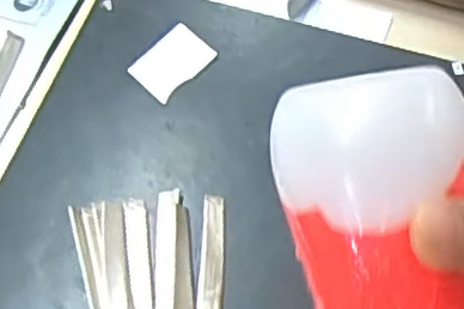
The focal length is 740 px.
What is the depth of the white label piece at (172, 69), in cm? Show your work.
Edges: (143, 89), (200, 38)
True size ≈ 4.2 cm
Apparent size = √((200 - 143)² + (89 - 38)²) = 76 px
Depth = focal length × true size / apparent size = 740 × 4.2 / 76 = 40.9 cm
